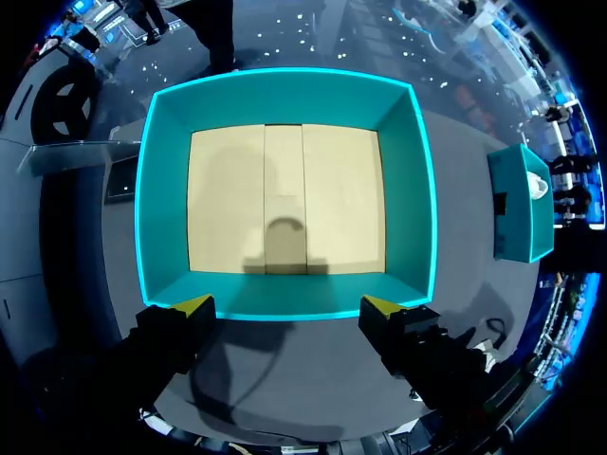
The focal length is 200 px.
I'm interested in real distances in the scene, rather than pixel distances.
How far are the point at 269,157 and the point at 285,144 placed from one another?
0.116ft

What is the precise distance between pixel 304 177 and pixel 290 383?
0.424 m

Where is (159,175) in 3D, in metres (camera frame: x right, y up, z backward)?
(-0.198, 0.074, -0.234)

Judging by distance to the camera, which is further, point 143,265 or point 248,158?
point 248,158

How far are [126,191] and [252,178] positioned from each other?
0.305m

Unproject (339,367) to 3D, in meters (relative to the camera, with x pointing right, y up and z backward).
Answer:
(0.089, -0.297, -0.343)

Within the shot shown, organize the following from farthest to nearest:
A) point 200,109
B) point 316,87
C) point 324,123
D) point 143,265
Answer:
point 324,123
point 200,109
point 316,87
point 143,265

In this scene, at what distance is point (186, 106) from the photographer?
0.772 feet

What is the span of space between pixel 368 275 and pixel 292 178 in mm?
206

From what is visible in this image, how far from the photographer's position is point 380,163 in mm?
334

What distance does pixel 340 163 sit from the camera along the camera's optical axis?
0.330 meters

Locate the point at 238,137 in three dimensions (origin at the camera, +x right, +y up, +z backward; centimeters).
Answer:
(-10.4, 15.8, -32.1)

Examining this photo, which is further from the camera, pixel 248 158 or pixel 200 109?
pixel 248 158

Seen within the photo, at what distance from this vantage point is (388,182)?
314 mm

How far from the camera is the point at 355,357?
34.4 cm

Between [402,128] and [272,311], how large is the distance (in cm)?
30.3

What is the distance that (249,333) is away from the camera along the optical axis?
0.336m

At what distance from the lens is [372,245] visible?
0.334 meters

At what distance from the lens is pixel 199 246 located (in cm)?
32.4

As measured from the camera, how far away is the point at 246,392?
1.104 feet

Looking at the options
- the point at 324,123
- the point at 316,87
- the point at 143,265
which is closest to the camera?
the point at 143,265

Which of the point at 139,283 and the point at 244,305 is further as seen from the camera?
the point at 139,283

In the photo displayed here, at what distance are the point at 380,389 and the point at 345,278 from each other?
35.4 cm
